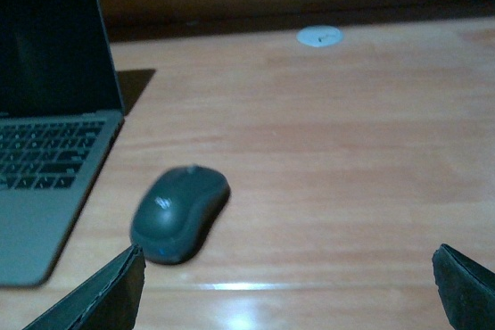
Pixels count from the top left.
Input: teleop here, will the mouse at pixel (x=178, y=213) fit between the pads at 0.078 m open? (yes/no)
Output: yes
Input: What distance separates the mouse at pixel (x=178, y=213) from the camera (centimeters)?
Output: 26.5 cm
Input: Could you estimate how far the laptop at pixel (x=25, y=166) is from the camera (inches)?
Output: 13.7 in
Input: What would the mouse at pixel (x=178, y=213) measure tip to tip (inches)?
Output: 3.5 in
